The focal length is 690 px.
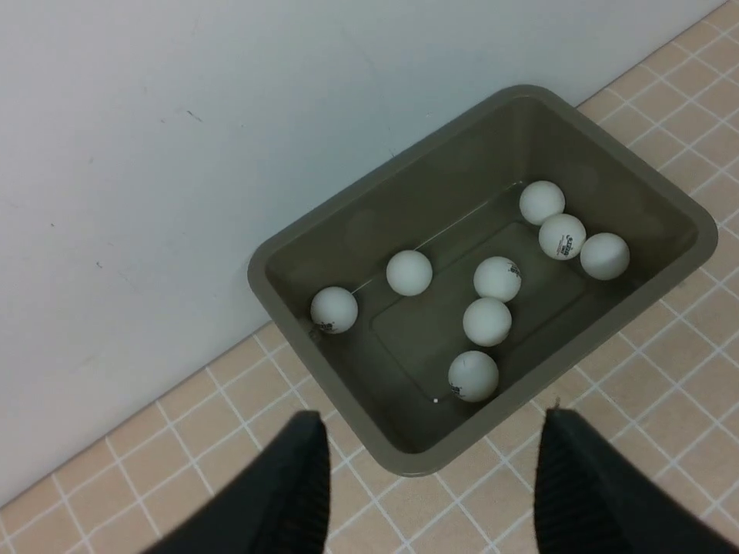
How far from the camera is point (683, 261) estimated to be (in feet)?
1.61

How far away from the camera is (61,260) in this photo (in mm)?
464

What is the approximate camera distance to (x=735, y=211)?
2.006 feet

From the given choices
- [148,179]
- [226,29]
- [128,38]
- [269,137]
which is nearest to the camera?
[128,38]

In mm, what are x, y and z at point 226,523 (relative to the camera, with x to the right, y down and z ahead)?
(-16, 28, 80)

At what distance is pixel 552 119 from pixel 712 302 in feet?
0.68

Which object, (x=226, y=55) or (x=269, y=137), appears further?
(x=269, y=137)

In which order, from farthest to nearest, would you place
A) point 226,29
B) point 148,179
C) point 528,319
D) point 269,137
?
point 528,319
point 269,137
point 148,179
point 226,29

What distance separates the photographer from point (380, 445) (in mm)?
460

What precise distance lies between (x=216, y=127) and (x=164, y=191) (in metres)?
0.06

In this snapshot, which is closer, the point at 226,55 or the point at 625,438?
the point at 226,55

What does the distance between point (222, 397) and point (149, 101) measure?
0.27 meters

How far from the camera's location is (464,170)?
2.001 ft

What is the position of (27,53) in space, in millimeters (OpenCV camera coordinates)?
(-171, -112, 364)

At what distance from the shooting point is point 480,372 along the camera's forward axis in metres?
0.54

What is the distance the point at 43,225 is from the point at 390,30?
26.0 cm

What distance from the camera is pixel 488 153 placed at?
613 millimetres

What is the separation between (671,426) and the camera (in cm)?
52.1

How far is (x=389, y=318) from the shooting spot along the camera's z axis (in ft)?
2.01

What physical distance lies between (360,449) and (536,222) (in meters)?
0.26

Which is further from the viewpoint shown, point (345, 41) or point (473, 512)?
point (473, 512)

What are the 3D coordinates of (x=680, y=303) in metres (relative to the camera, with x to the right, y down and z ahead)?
(0.264, 0.022, 0.574)

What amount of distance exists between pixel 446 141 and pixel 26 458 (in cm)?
42.4
